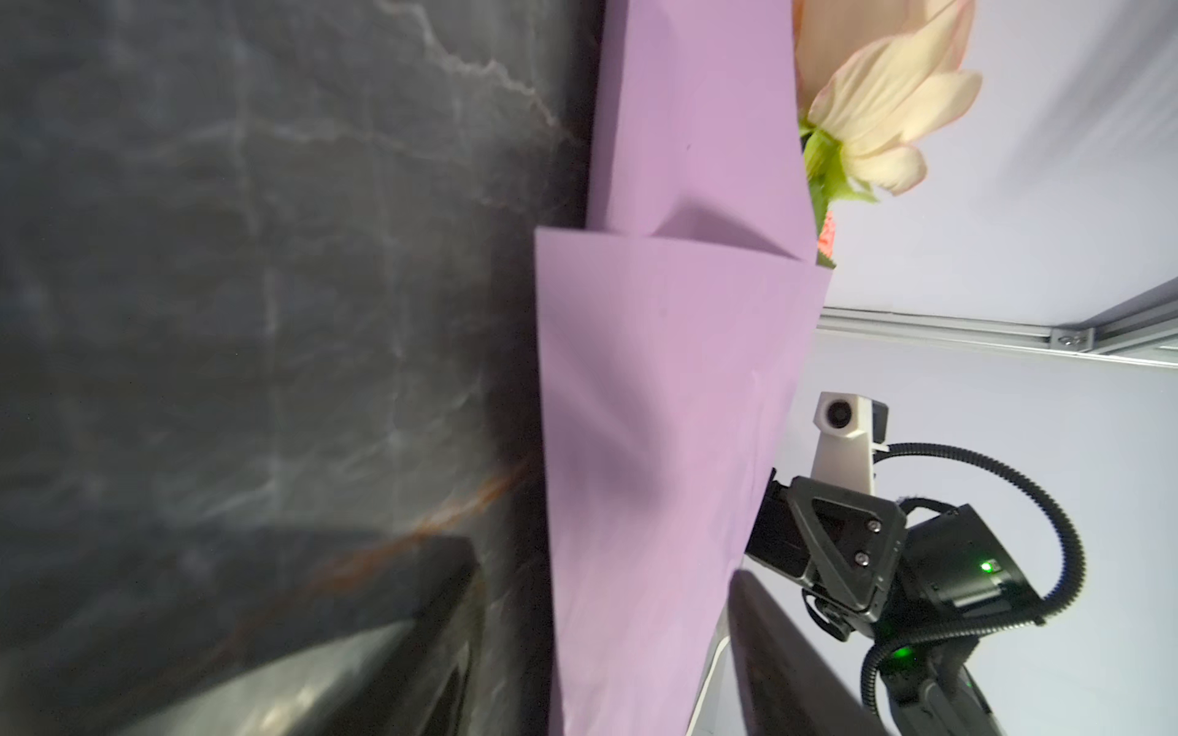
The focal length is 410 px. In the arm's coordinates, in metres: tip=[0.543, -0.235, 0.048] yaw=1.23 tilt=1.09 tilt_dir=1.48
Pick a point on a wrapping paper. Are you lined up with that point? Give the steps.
Wrapping paper: pixel (705, 185)
Going straight down, the gripper lands at: (498, 560)
Gap right in the image ≈ 0.044 m
Gap up in the image ≈ 0.088 m
Image right, in the arm's axes = (cos(yaw), sin(yaw)) = (cos(1.23), sin(1.23)) = (0.334, 0.942)
Image up, in the arm's axes = (-sin(yaw), cos(yaw)) = (-0.942, 0.334)
Move = gap right * image right + gap up * image up = 0.044 * (0.334, 0.942) + 0.088 * (-0.942, 0.334) = (-0.068, 0.071) m
New position = tip + move = (0.543, -0.235) + (-0.068, 0.071) = (0.475, -0.164) m
Distance to move = sqrt((-0.068)^2 + 0.071^2) = 0.098 m
Lined up (within 0.02 m)? 0.098 >= 0.02, so no
